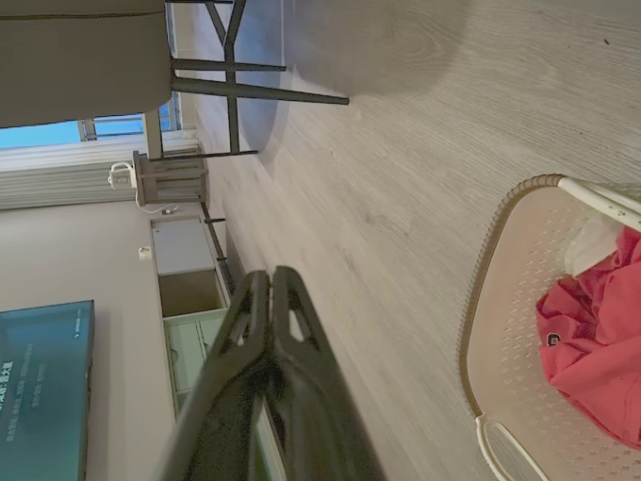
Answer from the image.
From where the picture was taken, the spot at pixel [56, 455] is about 1775 millimeters away.
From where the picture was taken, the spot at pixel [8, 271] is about 2824 millimeters away.
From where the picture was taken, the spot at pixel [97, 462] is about 1876 millimeters away.
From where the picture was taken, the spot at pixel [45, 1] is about 712 millimeters away.
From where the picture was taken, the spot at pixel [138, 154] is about 3305 millimeters away.
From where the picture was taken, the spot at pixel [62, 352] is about 2201 millimeters away.
